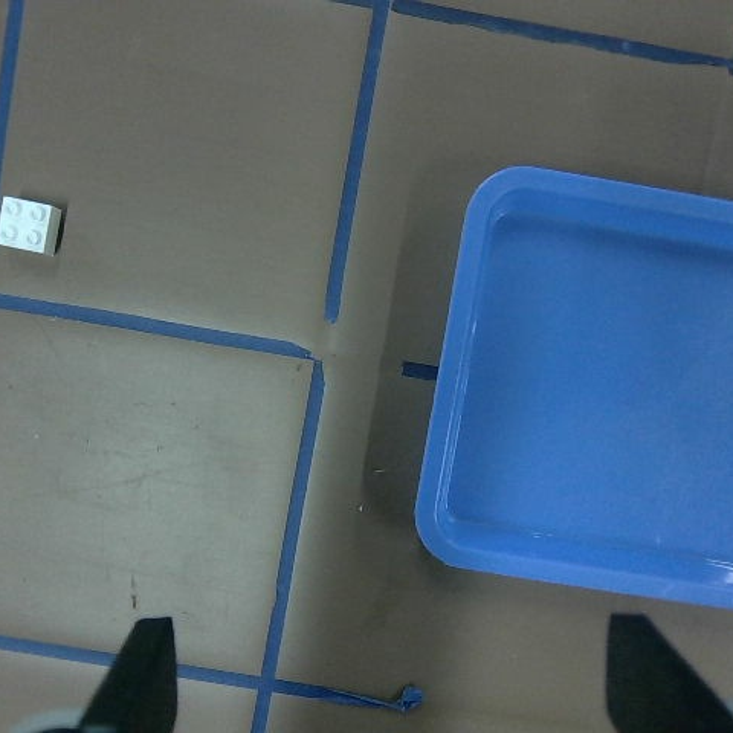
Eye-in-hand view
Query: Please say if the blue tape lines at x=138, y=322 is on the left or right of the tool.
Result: Left
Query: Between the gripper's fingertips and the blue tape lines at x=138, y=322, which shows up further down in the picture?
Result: The gripper's fingertips
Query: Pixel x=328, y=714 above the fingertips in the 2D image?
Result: No
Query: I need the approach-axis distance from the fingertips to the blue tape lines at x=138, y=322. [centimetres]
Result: Roughly 33.6 cm
